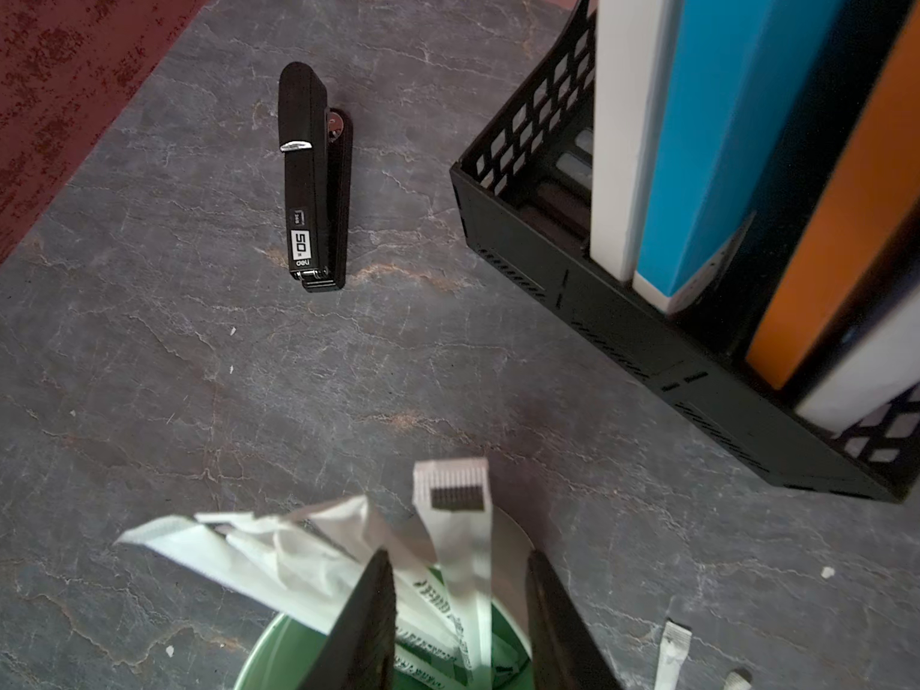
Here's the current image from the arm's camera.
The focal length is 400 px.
[request] Which direction in the image, down or up, should the mint-green cup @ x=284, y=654 be moved toward the black stapler? Answer in JSON.
[reply] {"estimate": "up"}
[request] Determine whether the mint-green cup lies to the left or right of the gripper fingers in image coordinates. Answer in JSON.
[reply] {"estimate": "left"}
[request] hey, is the black stapler to the right of the gripper right now? Answer in JSON.
[reply] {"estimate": false}
